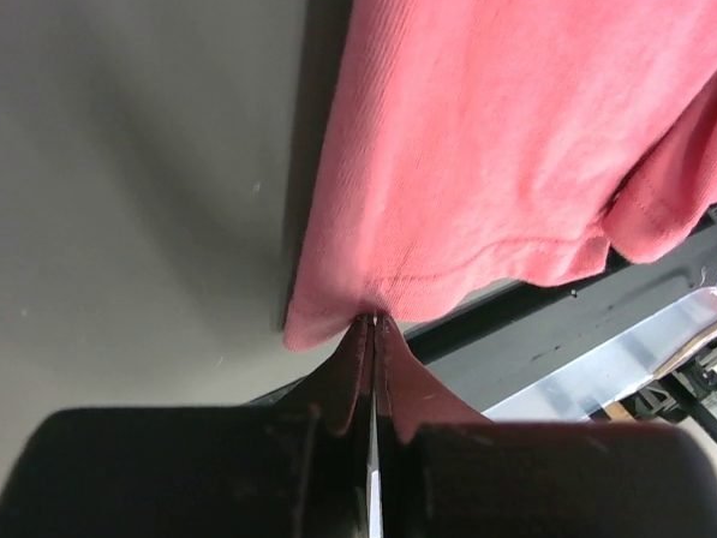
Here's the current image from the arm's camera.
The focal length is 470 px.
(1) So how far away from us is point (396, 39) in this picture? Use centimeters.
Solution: 7.6 cm
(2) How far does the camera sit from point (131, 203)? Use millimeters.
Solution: 84 mm
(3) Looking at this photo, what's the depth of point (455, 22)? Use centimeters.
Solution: 8.2 cm
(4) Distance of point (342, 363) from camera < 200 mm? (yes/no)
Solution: yes
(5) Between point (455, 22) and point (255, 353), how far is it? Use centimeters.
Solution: 10.4 cm
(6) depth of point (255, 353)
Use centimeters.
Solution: 14.2 cm
